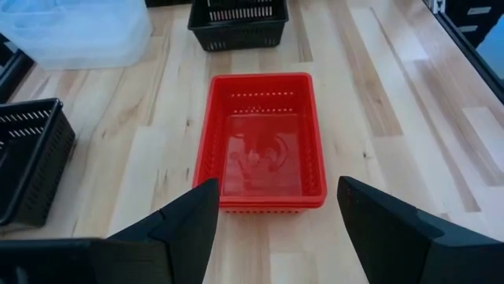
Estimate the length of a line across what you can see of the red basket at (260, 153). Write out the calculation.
Physical span ≈ 11.5 cm
Edge pixels: (199, 145), (320, 141)
Apparent span = sqrt((320 - 199)^2 + (145 - 141)^2) = 121 px
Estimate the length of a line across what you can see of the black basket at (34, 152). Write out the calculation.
Physical span ≈ 14.9 cm
Edge pixels: (37, 101), (37, 226)
Apparent span = 226 - 101 = 125 px
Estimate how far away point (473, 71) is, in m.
0.376
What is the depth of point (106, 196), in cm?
30.3
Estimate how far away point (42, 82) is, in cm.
42.6
